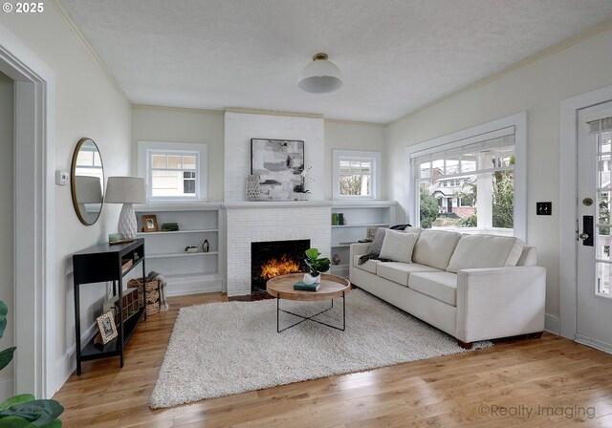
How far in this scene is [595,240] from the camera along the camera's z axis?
105 inches

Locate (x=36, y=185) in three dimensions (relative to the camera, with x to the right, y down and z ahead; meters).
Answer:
(-1.67, -0.17, 1.95)

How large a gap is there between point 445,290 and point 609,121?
1.91 metres

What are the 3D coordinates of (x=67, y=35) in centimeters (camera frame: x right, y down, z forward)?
(-183, -137, 241)

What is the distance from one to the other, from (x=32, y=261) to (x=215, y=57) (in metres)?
2.28

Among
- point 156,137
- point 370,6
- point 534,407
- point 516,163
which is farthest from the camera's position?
point 156,137

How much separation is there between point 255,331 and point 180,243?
218 centimetres

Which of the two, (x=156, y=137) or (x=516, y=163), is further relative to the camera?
(x=156, y=137)

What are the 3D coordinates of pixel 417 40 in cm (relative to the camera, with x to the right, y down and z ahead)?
(98, -152, 276)

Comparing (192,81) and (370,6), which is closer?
(370,6)

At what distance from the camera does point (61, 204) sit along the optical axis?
2268 millimetres

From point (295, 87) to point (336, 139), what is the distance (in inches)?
64.6

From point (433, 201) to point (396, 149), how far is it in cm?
115

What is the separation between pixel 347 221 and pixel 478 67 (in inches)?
115

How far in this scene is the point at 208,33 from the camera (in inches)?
104

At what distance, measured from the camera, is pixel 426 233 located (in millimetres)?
4125

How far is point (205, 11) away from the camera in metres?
2.34

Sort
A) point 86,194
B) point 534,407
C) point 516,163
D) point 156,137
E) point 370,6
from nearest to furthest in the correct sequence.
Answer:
point 534,407, point 370,6, point 86,194, point 516,163, point 156,137

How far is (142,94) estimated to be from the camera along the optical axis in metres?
4.02

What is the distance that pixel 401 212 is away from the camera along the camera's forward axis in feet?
17.3

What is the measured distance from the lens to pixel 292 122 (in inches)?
192

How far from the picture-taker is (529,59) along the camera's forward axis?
310cm

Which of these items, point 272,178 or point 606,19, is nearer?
point 606,19
